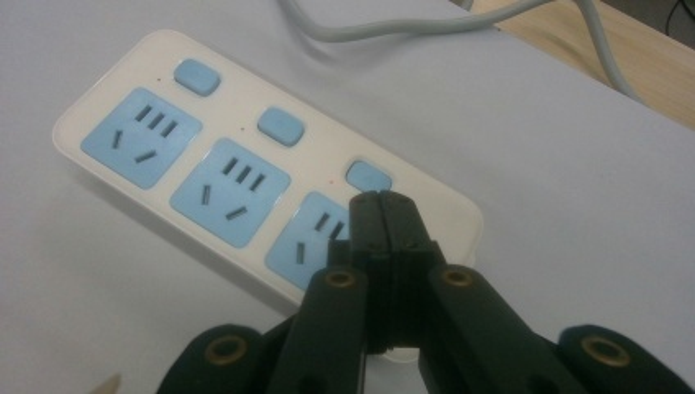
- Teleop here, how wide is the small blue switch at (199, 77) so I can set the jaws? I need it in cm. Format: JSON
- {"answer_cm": 1.2}
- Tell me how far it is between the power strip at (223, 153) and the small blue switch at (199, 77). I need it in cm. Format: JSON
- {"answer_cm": 3.6}
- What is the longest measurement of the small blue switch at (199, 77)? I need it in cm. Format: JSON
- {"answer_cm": 1.8}
